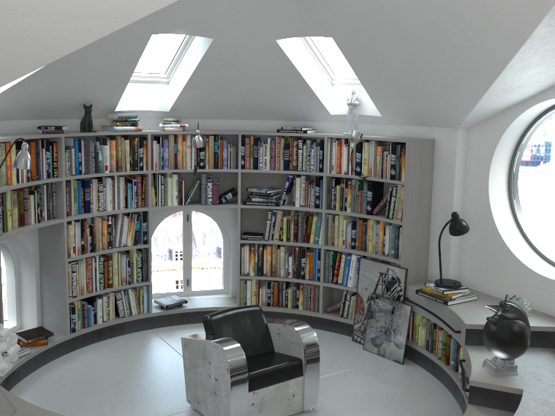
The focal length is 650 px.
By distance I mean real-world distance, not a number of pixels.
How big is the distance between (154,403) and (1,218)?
1913mm

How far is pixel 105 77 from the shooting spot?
5784mm

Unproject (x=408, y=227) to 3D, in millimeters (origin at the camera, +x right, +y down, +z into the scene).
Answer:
(1225, 184, 6066)

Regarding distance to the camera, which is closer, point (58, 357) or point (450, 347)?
point (450, 347)

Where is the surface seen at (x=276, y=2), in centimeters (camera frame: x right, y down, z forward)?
(-1, -167, 524)

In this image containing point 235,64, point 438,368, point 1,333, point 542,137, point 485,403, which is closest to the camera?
point 1,333

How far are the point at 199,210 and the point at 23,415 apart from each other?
391 centimetres

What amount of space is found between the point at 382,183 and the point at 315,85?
3.84 ft

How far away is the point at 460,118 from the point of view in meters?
5.61

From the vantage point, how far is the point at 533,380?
4.48 meters

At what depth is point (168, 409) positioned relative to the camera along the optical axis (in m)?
5.07

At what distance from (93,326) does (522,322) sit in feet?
13.0

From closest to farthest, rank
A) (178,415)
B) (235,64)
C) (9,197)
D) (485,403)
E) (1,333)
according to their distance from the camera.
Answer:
(1,333), (485,403), (178,415), (9,197), (235,64)

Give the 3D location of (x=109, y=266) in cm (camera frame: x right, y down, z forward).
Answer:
(-166, 58, 642)

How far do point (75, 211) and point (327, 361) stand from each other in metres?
2.73

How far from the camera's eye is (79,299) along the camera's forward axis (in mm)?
6164

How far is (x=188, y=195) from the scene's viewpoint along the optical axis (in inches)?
267

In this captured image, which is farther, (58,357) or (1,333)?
(58,357)

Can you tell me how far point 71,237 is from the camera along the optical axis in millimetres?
6022

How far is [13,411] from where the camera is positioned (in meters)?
3.56

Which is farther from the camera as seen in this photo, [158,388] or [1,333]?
[158,388]

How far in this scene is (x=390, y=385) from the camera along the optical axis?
5.56m

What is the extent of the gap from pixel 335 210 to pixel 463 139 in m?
1.47
